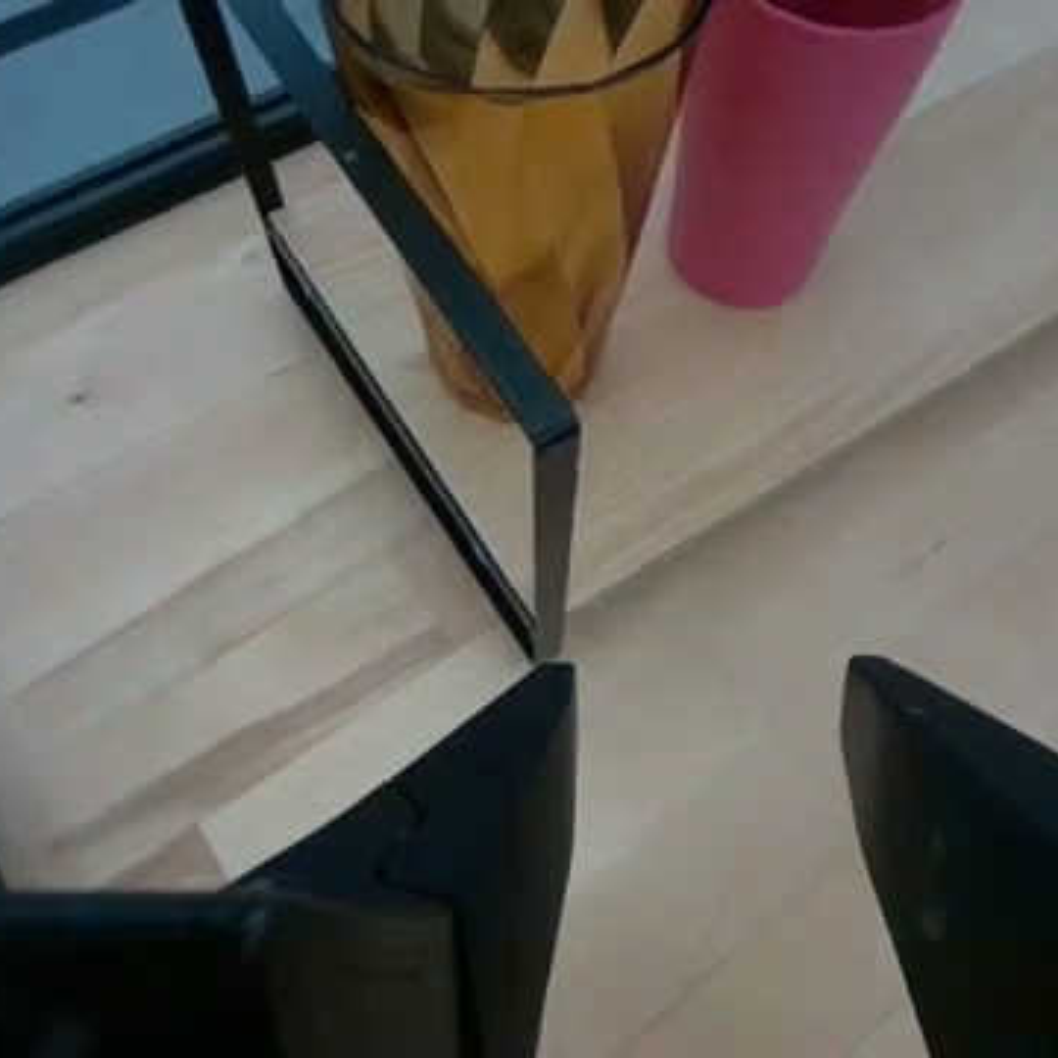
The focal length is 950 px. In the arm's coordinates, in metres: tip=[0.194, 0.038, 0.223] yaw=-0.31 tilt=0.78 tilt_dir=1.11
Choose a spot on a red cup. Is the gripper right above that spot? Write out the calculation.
Red cup: at (812, 63)
Spot straight below the gripper: (531, 876)
Offset right in the image ≈ 0.056 m
Offset up in the image ≈ 0.190 m
Image right, in the arm's axes = (cos(yaw), sin(yaw)) = (cos(-0.31), sin(-0.31)) = (0.952, -0.305)
Image up, in the arm's axes = (-sin(yaw), cos(yaw)) = (0.305, 0.952)
Move = offset right · image right + offset up · image up = 0.056 · (0.952, -0.305) + 0.190 · (0.305, 0.952) = (0.111, 0.164) m
Goal = tip + move = (0.194, 0.038) + (0.111, 0.164) = (0.305, 0.202) m
Length of the move = √(0.111² + 0.164²) = 0.198 m
Lined up (within 0.02 m)? 0.198 ≥ 0.02, so no
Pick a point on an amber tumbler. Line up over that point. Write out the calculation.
Amber tumbler: at (512, 92)
Spot straight below the gripper: (531, 876)
Offset right in the image ≈ -0.023 m
Offset up in the image ≈ 0.132 m
Image right, in the arm's axes = (cos(yaw), sin(yaw)) = (cos(-0.31), sin(-0.31)) = (0.952, -0.305)
Image up, in the arm's axes = (-sin(yaw), cos(yaw)) = (0.305, 0.952)
Move = offset right · image right + offset up · image up = -0.023 · (0.952, -0.305) + 0.132 · (0.305, 0.952) = (0.018, 0.133) m
Goal = tip + move = (0.194, 0.038) + (0.018, 0.133) = (0.212, 0.171) m
Length of the move = √(0.018² + 0.133²) = 0.134 m
Lined up before the move (within 0.02 m)? 0.134 ≥ 0.02, so no
